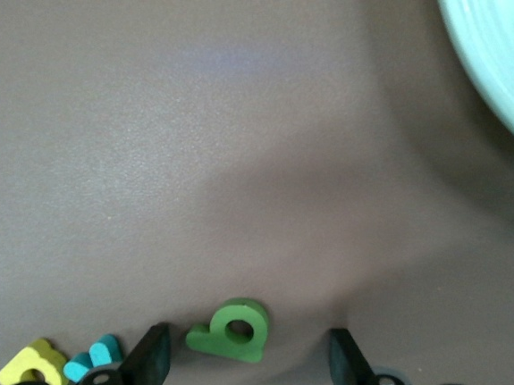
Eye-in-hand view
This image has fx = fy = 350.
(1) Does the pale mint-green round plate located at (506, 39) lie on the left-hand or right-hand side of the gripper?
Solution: right
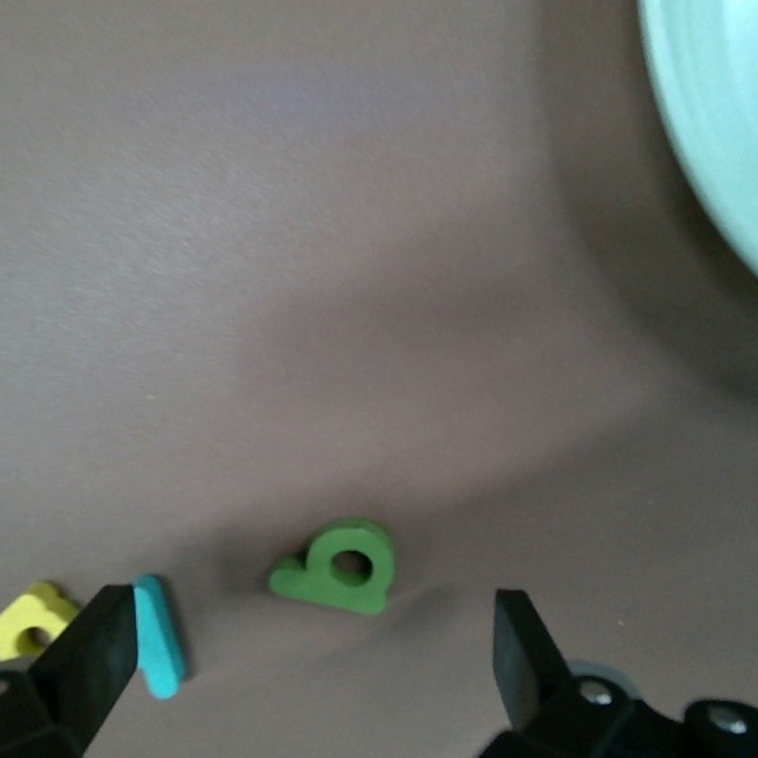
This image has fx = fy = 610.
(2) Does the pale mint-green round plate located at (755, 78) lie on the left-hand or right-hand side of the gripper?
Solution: right
